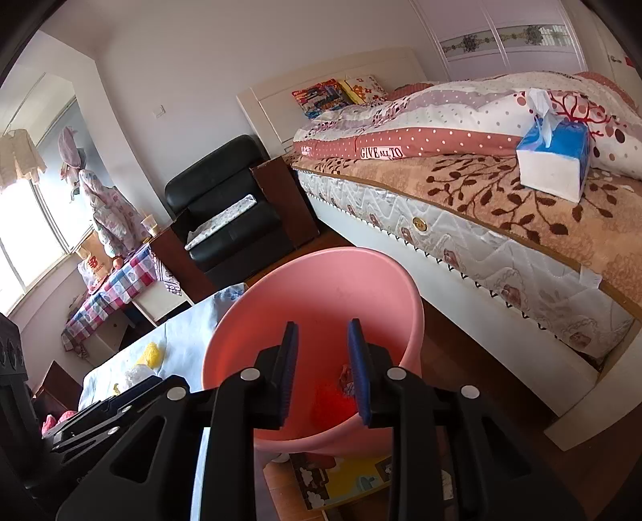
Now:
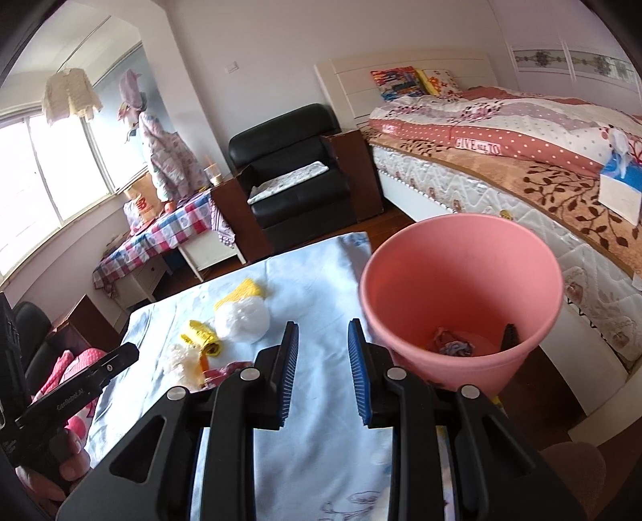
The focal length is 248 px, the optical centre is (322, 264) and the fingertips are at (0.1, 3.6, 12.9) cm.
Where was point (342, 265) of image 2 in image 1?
[211, 325]
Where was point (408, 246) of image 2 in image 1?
[269, 296]
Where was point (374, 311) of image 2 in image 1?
[217, 379]
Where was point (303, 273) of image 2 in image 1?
[189, 334]
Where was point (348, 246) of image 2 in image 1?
[222, 303]
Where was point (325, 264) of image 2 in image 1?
[202, 324]
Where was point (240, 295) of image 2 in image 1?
[144, 359]
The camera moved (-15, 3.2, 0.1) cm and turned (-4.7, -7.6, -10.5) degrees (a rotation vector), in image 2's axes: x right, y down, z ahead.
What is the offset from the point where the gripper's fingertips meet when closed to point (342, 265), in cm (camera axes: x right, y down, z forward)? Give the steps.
Same point in image 1: (211, 325)
Lens distortion: too large to triangulate
Depth ≈ 33.9 cm
Right of the camera = (x - centre x) * depth / focal length = (342 - 322) * 33.9 / 248 = 2.7 cm
Down from the camera = (y - centre y) * depth / focal length = (265 - 264) * 33.9 / 248 = 0.1 cm
Offset = (right, down, depth) - fingertips = (2.7, 0.1, 33.9) - (0.1, 3.6, 12.9) = (2.6, -3.5, 21.0) cm
Between the fingers? no
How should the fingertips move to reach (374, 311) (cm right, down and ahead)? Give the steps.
Same point in image 1: (217, 379)
Lens distortion: too large to triangulate
Depth ≈ 22.5 cm
Right of the camera ≈ 4.9 cm
Down from the camera ≈ 4.4 cm
Offset = (right, down, depth) - fingertips = (4.9, 4.4, 22.5) - (0.1, 3.6, 12.9) = (4.8, 0.8, 9.6) cm
Between the fingers? no
